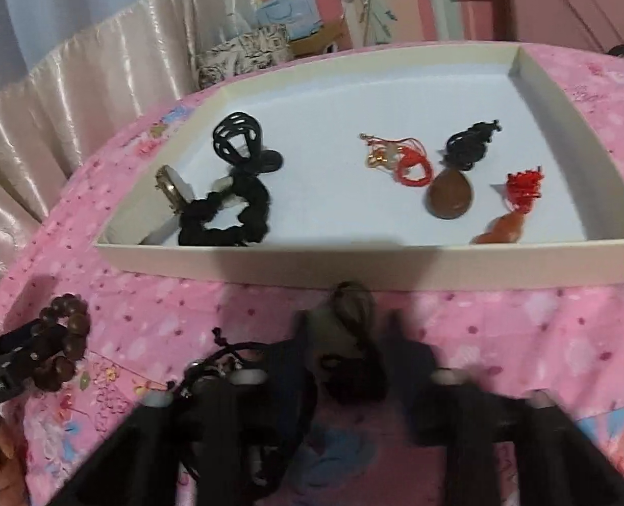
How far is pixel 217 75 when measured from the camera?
0.633 metres

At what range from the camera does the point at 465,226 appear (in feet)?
0.471

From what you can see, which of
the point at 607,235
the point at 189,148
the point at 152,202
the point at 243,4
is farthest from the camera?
the point at 243,4

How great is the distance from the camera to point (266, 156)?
0.224 meters

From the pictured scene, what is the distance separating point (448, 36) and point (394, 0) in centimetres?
21.1

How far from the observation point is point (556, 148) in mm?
150

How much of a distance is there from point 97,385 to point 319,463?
0.152 metres

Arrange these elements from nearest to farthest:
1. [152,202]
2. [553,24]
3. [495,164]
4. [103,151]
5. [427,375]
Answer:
[427,375] < [495,164] < [152,202] < [103,151] < [553,24]

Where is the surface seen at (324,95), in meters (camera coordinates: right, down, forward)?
(0.009, -0.157, 0.286)

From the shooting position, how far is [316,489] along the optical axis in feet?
0.304

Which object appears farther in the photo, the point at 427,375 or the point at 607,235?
the point at 607,235

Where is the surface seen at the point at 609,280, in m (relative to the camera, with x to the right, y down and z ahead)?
(0.130, 0.015, 0.091)

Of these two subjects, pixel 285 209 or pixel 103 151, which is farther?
pixel 103 151

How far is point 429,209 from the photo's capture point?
6.24 inches

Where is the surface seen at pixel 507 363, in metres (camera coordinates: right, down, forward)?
(0.074, 0.044, 0.098)

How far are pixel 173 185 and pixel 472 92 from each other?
0.817 ft

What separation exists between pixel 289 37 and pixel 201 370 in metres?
0.814

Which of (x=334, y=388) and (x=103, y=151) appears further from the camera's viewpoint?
(x=103, y=151)

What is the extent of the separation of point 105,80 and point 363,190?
620 millimetres

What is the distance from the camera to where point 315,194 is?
0.639ft

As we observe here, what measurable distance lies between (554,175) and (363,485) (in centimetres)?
18.9

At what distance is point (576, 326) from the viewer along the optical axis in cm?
9.3

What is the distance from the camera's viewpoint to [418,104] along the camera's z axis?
22.7cm
